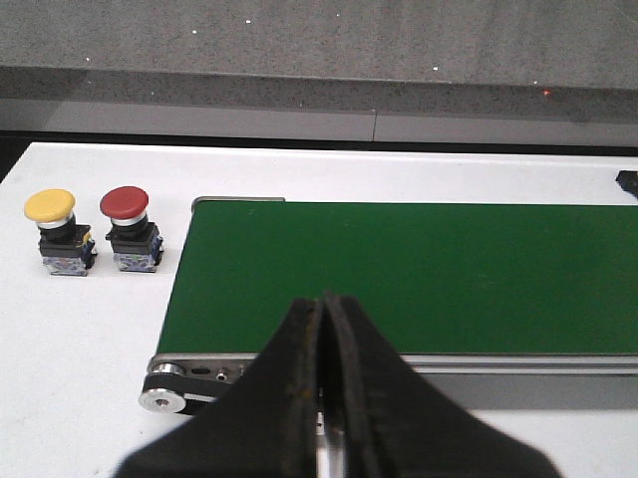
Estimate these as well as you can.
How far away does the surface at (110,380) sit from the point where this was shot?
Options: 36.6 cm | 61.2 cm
36.6 cm
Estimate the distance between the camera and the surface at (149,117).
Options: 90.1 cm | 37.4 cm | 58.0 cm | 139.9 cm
58.0 cm
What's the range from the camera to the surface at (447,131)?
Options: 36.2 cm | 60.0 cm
60.0 cm
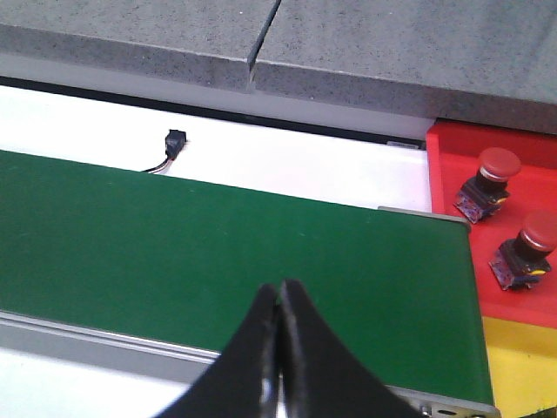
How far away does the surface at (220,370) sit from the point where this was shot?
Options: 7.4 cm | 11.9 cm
7.4 cm
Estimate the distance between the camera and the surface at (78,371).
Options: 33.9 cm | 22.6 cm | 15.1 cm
33.9 cm
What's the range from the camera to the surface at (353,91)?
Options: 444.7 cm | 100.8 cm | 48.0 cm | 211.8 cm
48.0 cm
